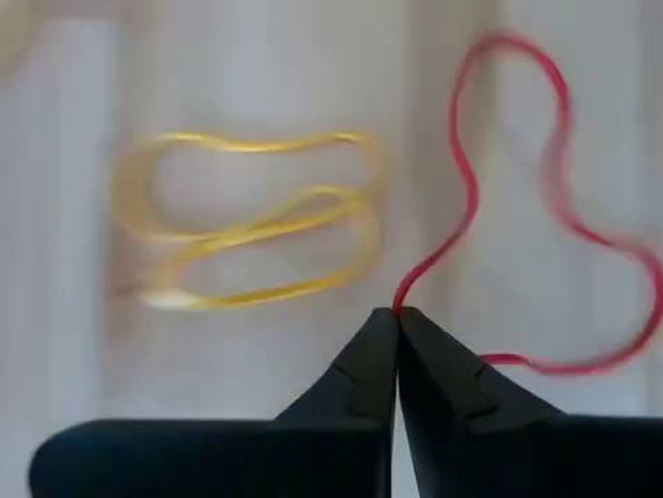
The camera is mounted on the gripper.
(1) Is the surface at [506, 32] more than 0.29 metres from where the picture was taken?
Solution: no
